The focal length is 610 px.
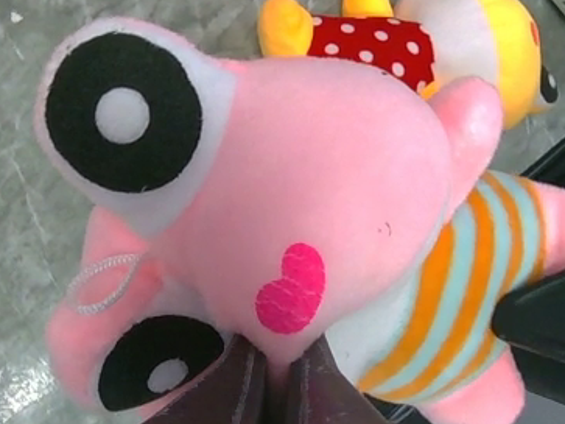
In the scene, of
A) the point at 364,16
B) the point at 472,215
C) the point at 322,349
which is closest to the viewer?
the point at 322,349

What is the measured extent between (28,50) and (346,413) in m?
0.305

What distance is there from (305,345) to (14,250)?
254mm

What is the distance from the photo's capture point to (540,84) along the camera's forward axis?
403mm

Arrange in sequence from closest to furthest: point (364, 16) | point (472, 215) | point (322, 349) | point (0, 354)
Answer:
point (322, 349) < point (472, 215) < point (0, 354) < point (364, 16)

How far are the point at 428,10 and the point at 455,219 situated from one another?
239mm

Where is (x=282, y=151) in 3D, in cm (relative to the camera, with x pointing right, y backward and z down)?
(0.0, -11.9, -1.1)

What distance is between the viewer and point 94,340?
0.134m

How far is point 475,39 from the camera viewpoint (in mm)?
363

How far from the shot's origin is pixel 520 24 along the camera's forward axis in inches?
14.64

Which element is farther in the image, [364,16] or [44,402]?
[364,16]

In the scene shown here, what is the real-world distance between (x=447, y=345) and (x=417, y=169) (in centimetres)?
7.6

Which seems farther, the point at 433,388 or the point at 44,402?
the point at 44,402

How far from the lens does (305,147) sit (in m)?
0.120

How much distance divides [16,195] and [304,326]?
0.258 meters

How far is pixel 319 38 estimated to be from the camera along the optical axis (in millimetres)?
358

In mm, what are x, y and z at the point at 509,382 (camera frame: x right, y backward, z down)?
(81, -209, 61)

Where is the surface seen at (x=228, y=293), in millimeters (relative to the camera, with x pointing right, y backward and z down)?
(-10, -117, 16)

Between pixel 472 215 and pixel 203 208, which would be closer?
pixel 203 208

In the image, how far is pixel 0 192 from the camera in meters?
0.322

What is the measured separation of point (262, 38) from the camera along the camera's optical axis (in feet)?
1.184

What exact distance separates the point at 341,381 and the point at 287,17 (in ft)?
0.935

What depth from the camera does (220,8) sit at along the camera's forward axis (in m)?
0.377
